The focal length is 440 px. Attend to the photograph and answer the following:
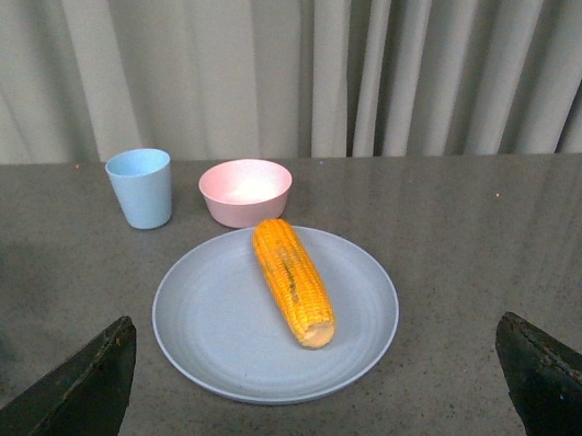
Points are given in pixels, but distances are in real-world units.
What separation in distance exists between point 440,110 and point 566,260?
30.3cm

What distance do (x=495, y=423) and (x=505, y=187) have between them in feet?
1.31

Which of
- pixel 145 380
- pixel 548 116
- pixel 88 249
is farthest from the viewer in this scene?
pixel 548 116

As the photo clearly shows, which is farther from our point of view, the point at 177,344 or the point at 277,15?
the point at 277,15

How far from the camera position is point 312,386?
0.34m

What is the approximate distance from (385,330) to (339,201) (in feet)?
0.84

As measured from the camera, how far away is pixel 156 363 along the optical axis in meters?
0.37

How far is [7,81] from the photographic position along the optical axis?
628 mm

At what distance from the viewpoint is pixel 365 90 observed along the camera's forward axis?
0.66 metres

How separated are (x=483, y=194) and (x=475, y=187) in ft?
0.06

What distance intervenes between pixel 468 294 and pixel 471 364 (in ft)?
0.30

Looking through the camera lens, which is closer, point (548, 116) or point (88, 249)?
point (88, 249)

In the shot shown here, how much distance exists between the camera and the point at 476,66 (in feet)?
2.23

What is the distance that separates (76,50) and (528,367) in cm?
68.2

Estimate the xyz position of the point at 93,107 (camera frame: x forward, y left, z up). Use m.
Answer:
(0.658, 0.301, 0.168)

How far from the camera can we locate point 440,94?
26.69 inches

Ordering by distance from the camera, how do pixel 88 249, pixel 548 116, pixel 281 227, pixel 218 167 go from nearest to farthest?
1. pixel 281 227
2. pixel 88 249
3. pixel 218 167
4. pixel 548 116

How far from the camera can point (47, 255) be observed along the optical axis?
495mm

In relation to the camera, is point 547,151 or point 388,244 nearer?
point 388,244

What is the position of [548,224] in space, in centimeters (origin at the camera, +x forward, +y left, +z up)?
(55.5, -32.5, -0.8)

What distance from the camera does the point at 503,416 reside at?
328mm

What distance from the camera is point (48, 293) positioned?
1.448ft

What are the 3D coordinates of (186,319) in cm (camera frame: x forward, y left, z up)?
(39.7, 9.6, -9.4)
